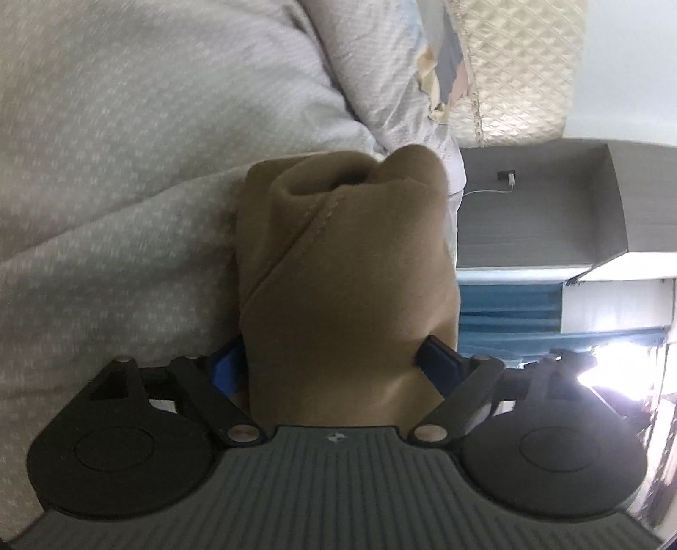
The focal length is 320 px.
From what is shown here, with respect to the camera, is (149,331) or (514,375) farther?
(149,331)

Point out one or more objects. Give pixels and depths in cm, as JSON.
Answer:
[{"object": "grey duvet", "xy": [127, 169], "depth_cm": 10.2}]

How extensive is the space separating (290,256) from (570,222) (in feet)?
5.24

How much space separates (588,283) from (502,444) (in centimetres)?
238.1

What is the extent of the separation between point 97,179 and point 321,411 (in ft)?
0.40

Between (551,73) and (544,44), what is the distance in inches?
5.02

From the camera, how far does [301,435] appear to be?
0.06m

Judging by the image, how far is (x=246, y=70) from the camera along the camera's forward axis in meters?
0.15

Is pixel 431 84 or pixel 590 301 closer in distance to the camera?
pixel 431 84

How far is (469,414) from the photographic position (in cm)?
6.8

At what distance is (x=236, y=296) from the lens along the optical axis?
0.14m

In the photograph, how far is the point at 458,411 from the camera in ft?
0.23

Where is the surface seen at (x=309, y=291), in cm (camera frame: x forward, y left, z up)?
(10.8, 1.0, -0.8)

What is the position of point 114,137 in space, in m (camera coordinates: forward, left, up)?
(0.094, 0.088, 0.051)

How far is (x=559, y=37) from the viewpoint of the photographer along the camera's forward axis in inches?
18.92

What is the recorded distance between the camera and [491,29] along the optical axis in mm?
517

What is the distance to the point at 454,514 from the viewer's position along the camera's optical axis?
0.128 ft

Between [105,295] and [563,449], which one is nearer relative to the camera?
[563,449]
